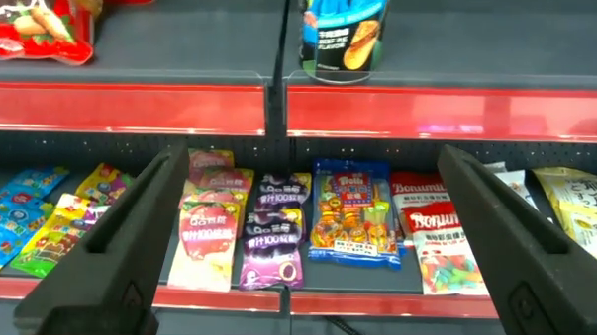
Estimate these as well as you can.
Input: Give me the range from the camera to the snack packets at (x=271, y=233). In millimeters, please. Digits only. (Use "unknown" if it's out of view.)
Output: 619
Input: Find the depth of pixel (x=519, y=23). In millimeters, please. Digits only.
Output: 334
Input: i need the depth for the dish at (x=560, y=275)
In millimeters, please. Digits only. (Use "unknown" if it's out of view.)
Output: unknown
